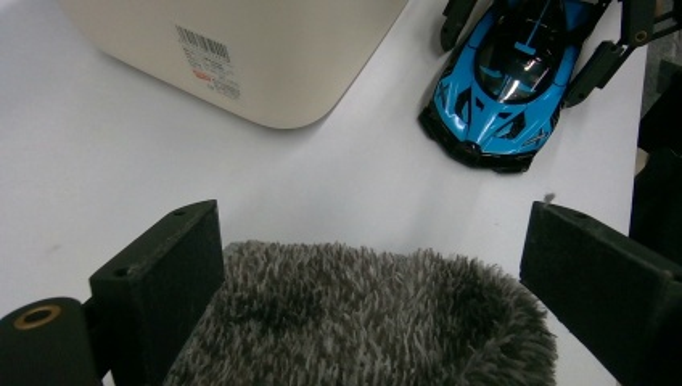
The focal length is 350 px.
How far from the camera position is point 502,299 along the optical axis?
0.10m

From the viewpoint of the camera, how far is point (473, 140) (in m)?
0.18

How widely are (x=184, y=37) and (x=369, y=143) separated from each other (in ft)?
0.35

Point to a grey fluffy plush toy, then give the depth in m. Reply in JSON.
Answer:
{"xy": [362, 317], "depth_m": 0.106}

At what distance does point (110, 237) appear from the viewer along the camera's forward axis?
170mm

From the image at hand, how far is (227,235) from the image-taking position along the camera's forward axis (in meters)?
0.17

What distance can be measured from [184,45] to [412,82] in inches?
5.26

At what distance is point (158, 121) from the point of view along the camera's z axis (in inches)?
7.89

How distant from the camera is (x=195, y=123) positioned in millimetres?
201

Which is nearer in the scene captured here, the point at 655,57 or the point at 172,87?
the point at 172,87

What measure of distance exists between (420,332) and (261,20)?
118mm

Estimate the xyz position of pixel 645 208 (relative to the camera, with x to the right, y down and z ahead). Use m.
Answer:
(0.258, 0.013, 0.294)

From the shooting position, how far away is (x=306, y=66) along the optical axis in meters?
0.15

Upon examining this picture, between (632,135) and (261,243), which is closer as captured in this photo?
(261,243)

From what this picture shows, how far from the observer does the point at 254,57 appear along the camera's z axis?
0.14m

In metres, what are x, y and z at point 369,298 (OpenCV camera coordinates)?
(0.009, 0.034, 0.114)

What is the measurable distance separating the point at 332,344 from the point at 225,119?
14.9cm
